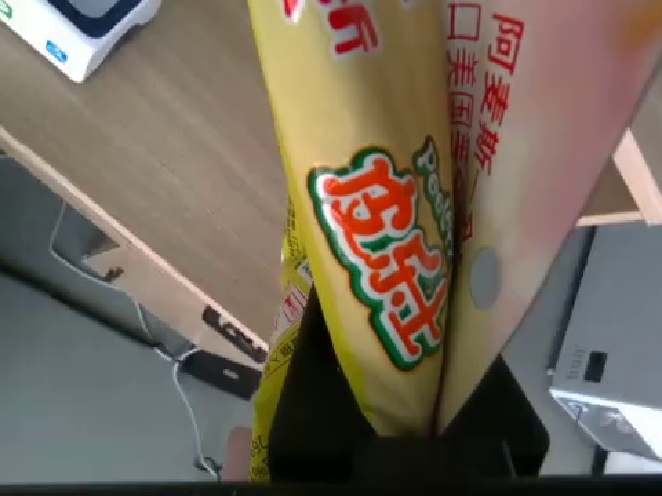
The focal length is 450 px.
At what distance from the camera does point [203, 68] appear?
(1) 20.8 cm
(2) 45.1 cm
(2) 45.1 cm
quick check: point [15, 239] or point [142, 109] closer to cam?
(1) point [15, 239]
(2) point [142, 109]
(2) point [142, 109]
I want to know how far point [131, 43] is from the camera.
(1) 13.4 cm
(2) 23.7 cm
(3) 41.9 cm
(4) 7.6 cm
(3) 41.9 cm
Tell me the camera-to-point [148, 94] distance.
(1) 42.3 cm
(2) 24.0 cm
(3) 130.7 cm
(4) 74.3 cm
(1) 42.3 cm
